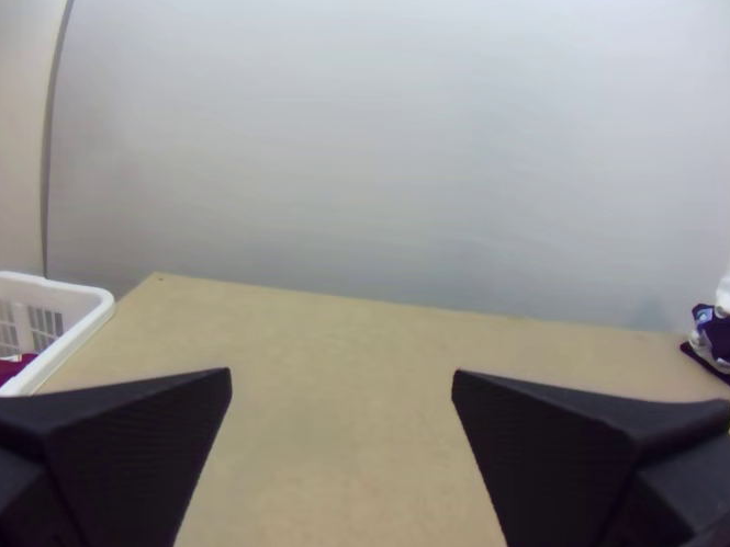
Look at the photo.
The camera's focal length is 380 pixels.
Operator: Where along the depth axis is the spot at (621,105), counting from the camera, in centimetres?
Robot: 62.9 centimetres
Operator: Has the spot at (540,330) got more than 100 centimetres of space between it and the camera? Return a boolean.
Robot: false
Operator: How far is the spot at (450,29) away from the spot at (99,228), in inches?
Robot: 30.6 inches
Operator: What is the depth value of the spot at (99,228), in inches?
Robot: 24.6 inches
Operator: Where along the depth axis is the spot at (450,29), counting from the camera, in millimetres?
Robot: 569 millimetres
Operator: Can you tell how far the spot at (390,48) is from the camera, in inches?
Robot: 22.7 inches
